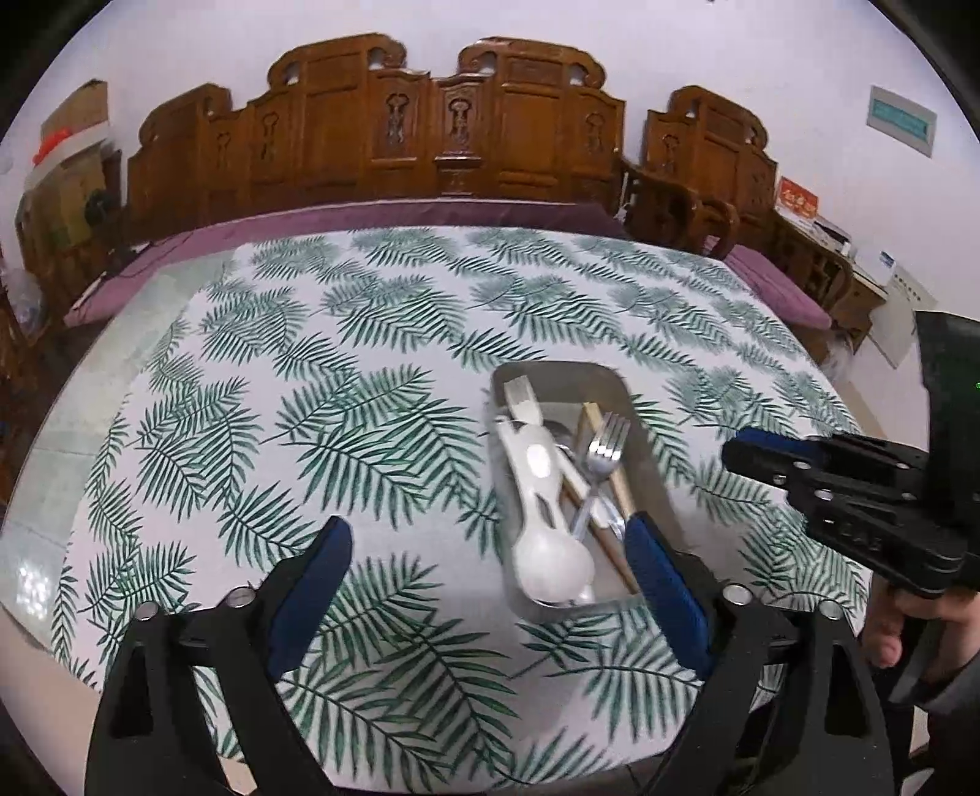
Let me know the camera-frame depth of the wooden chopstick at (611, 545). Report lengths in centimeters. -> roughly 27.2 centimeters
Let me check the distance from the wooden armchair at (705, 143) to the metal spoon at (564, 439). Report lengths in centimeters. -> roughly 154.3 centimeters
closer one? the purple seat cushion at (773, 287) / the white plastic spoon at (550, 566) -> the white plastic spoon
